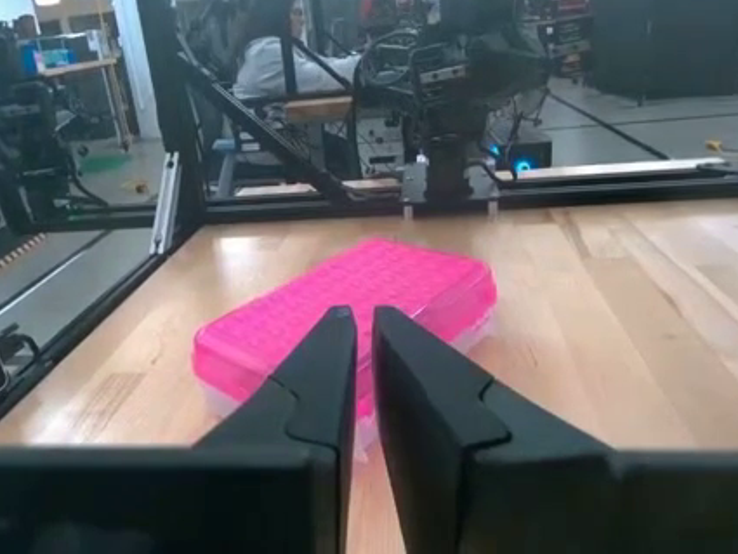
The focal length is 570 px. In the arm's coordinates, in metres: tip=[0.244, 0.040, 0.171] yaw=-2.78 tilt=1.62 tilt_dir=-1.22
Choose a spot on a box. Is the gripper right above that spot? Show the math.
Box: pixel (433, 283)
Going straight down, the gripper lands: below the picture
Offset right in the picture ~ 0.061 m
Offset up in the picture ~ 0.280 m
Picture right, in the arm's axes = (cos(yaw), sin(yaw)) = (cos(-2.78), sin(-2.78)) = (-0.935, -0.354)
Picture up, in the arm's axes = (-sin(yaw), cos(yaw)) = (0.354, -0.935)
Move = offset right * picture right + offset up * picture up = 0.061 * (-0.935, -0.354) + 0.280 * (0.354, -0.935) = (0.042, -0.283) m
Target = tip + move = (0.244, 0.040) + (0.042, -0.283) = (0.286, -0.243) m
Length of the move = sqrt(0.042**2 + (-0.283)**2) = 0.286 m
Lined up (within 0.02 m)? 0.286 >= 0.02, so no
